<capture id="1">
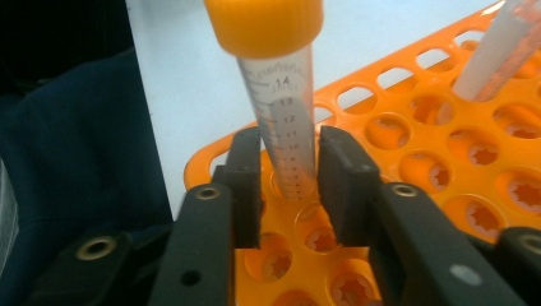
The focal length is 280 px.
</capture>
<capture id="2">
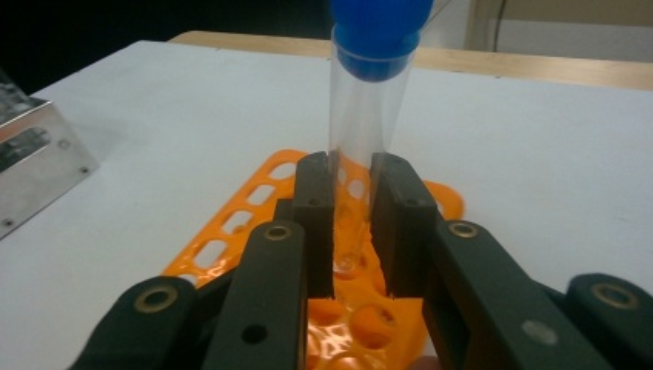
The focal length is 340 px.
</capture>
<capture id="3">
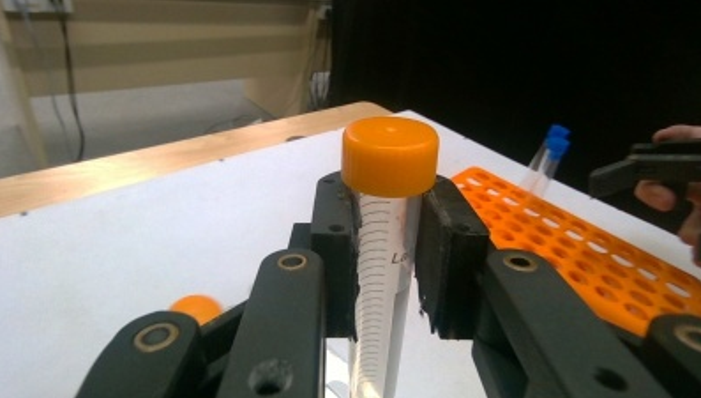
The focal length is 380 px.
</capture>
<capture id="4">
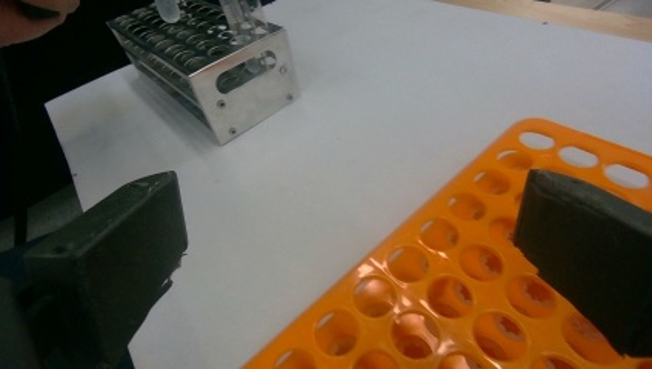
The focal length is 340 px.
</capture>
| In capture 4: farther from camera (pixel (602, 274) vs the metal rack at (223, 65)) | The metal rack at (223, 65) |
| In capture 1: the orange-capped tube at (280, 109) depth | 6.6 cm |
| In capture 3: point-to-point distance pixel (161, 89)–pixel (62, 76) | 100.2 cm |
